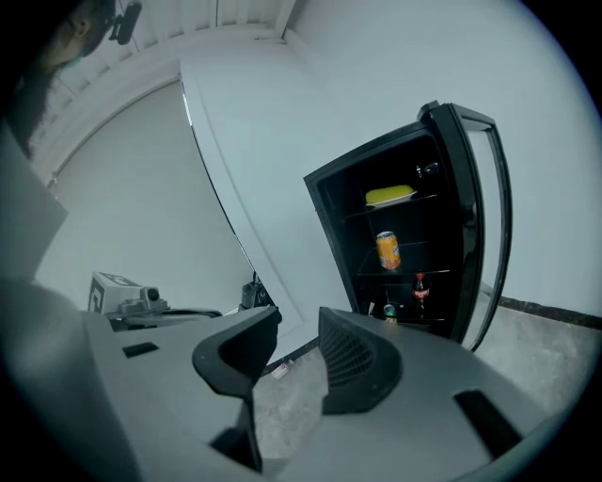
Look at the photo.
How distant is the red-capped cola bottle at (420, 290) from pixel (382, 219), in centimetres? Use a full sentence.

The direct distance between pixel (382, 219) and the red-capped cola bottle at (420, 290) works out to 32.8 centimetres.

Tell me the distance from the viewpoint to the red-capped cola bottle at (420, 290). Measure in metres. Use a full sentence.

The camera sees the red-capped cola bottle at (420, 290) at a depth of 0.402 metres.

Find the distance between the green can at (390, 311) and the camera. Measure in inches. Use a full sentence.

The estimated depth of the green can at (390, 311) from the camera is 23.1 inches.

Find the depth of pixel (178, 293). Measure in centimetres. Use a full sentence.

In camera coordinates, pixel (178, 293) has a depth of 81.6 centimetres.

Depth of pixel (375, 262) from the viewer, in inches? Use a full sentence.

Along the camera's viewing axis, pixel (375, 262) is 20.3 inches out.

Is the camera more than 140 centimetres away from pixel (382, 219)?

no

